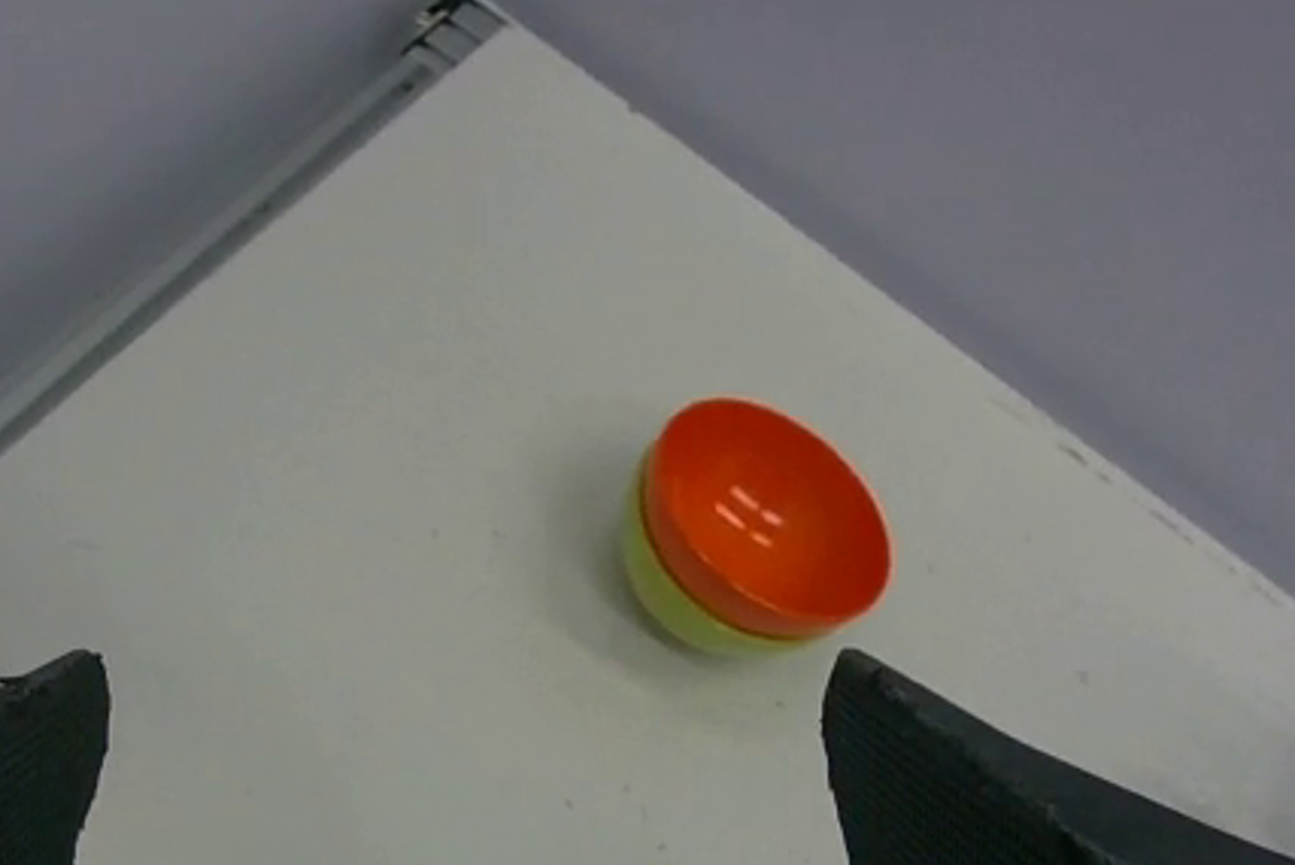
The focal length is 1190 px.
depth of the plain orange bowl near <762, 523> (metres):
0.527
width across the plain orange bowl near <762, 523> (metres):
0.111
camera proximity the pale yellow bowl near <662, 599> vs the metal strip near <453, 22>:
pale yellow bowl
